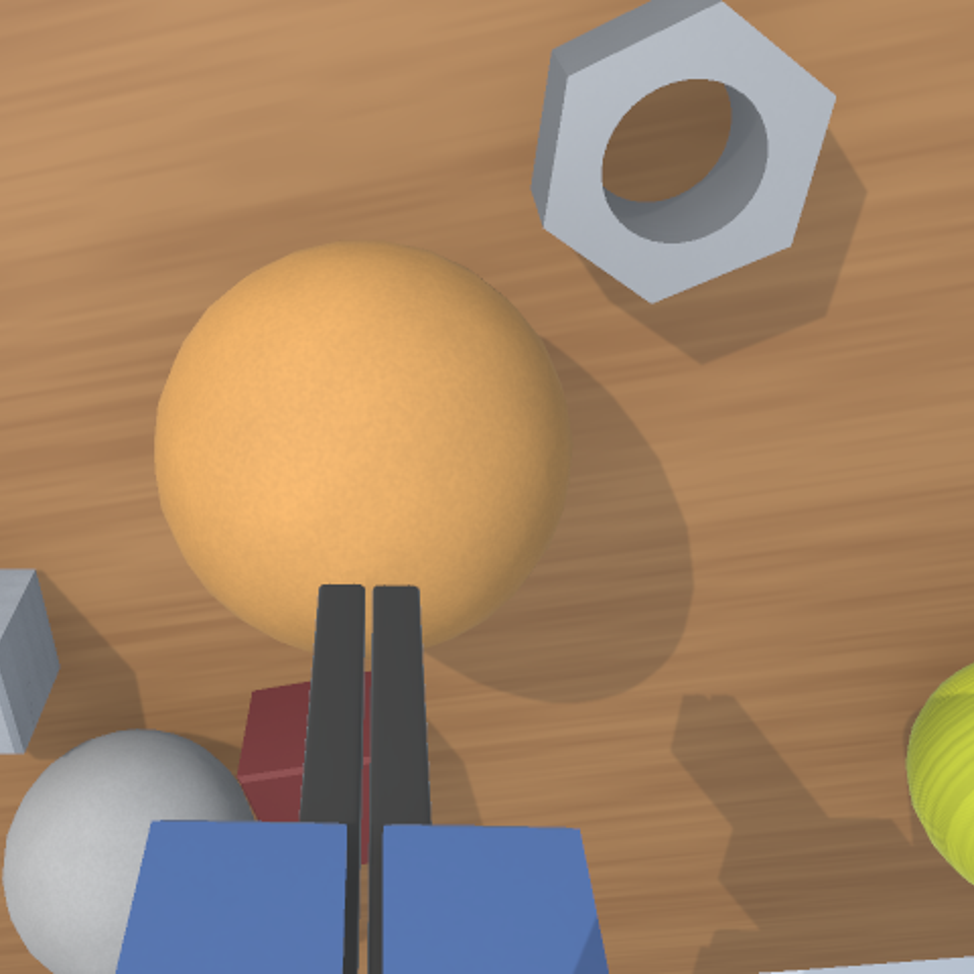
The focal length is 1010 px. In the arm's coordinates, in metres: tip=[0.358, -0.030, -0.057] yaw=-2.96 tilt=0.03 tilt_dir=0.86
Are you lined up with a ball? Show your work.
Ball: pixel (362, 441)
Where the gripper would land: (375, 506)
Gap right in the picture ≈ -0.002 m
Gap up in the picture ≈ 0.007 m
Picture right, in the arm's axes = (cos(yaw), sin(yaw)) = (cos(-2.96), sin(-2.96)) = (-0.984, -0.181)
Picture up, in the arm's axes = (-sin(yaw), cos(yaw)) = (0.181, -0.984)
Move = gap right * picture right + gap up * picture up = -0.002 * (-0.984, -0.181) + 0.007 * (0.181, -0.984) = (0.003, -0.007) m
New position = tip + move = (0.358, -0.030) + (0.003, -0.007) = (0.361, -0.037) m
Length of the move = sqrt(0.003^2 + (-0.007)^2) = 0.008 m
Lined up (within 0.02 m)? 0.008 < 0.02, so yes
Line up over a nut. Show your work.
Nut: pixel (735, 187)
Where the gripper would land: (375, 506)
Gap right in the picture ≈ 0.055 m
Gap up in the picture ≈ 0.028 m
Picture right, in the arm's axes = (cos(yaw), sin(yaw)) = (cos(-2.96), sin(-2.96)) = (-0.984, -0.181)
Picture up, in the arm's axes = (-sin(yaw), cos(yaw)) = (0.181, -0.984)
Move = gap right * picture right + gap up * picture up = 0.055 * (-0.984, -0.181) + 0.028 * (0.181, -0.984) = (-0.049, -0.038) m
New position = tip + move = (0.358, -0.030) + (-0.049, -0.038) = (0.309, -0.068) m
Length of the move = sqrt((-0.049)^2 + (-0.038)^2) = 0.062 m
Already lined up (within 0.02 m)? 0.062 >= 0.02, so no
